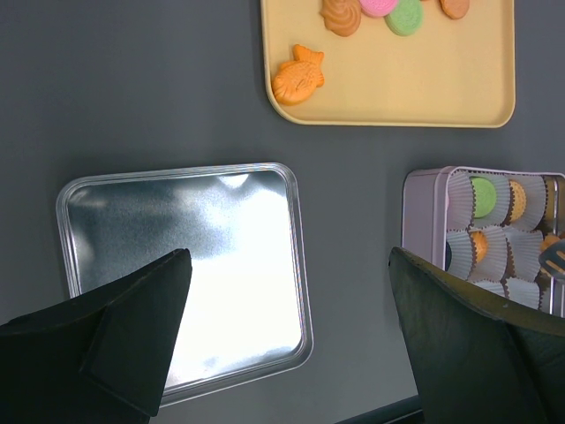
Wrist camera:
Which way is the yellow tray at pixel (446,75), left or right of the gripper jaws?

Right.

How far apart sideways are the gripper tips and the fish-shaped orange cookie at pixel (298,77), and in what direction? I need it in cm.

Right by 0.7 centimetres.

